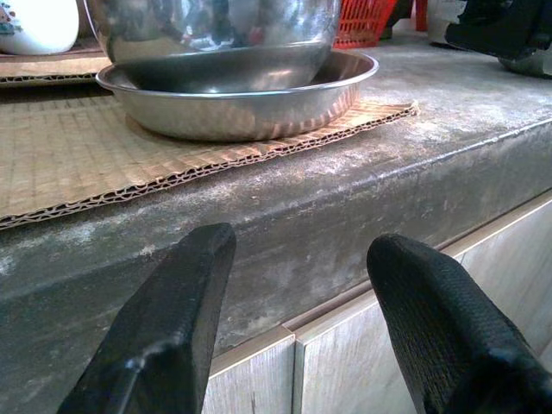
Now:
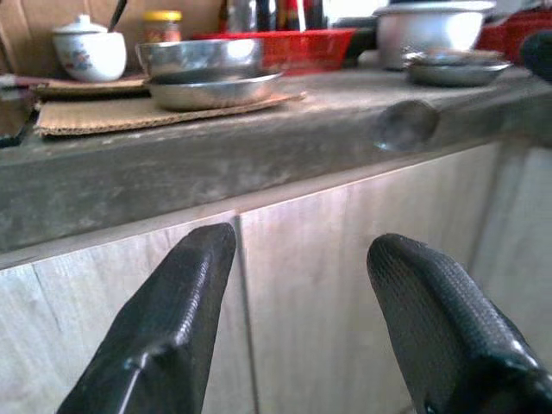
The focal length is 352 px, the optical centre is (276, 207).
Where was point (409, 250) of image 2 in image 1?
on the gripper
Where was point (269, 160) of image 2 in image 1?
[364, 243]
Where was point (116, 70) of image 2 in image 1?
[61, 38]
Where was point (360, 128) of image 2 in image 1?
[500, 163]
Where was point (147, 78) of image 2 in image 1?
[108, 65]
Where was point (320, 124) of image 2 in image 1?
[454, 166]
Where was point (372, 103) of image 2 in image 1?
[513, 118]
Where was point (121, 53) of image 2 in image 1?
[68, 11]
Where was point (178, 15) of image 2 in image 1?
out of view
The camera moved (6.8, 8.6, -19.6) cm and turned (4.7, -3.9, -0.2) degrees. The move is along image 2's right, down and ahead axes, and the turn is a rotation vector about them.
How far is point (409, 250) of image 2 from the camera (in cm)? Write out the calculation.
In image 1: it moves with the camera, so can't triangulate
Depth by eye: about 8.3 cm
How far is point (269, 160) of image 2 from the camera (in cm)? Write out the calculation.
In image 1: (364, 243)
Lens distortion: small
Corrected for the turn = (364, 243) rotated by (-4.7, 3.9, 0.2) degrees = (391, 274)
Shift in x = 391 - 269 = 122 px
Pixels from centre = 391 - 276 = 115 px
Depth = (focal length * move right - pixels from centre * move ahead) / shift = (352 * 6.8 - 115 * (-19.6)) / 122 = (2393.6 - (-2254)) / 122 = 4647.6 / 122 = 38.1 cm
